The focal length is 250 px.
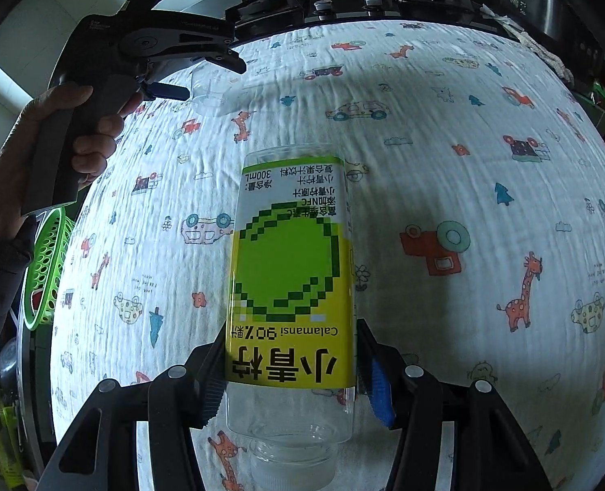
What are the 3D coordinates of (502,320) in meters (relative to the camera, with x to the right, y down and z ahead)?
(0.116, 0.040, 0.105)

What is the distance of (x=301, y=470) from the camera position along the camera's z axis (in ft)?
0.226

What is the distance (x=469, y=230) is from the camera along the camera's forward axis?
13.0 centimetres

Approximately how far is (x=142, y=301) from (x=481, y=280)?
0.251m

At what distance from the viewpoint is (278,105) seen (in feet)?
0.721

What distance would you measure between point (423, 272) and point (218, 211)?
0.494ft

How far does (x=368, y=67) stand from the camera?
0.214 m

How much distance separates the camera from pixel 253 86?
9.92 inches

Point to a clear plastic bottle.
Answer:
[290,294]

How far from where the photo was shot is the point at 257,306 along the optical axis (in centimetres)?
9.0

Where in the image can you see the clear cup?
(213, 95)

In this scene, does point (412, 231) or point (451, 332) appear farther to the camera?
point (412, 231)

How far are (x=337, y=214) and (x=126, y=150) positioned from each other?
0.379 m

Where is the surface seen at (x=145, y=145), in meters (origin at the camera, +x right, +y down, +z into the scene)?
(-0.217, -0.145, 0.280)

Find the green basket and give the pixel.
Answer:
(46, 265)

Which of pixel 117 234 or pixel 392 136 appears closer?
pixel 392 136

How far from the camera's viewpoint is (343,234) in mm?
95

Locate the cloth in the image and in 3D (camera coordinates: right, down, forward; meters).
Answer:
(436, 168), at (0.093, -0.055, 0.150)

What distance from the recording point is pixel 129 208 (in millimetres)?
233

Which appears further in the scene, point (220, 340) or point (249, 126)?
point (249, 126)

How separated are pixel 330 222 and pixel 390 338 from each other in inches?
2.89
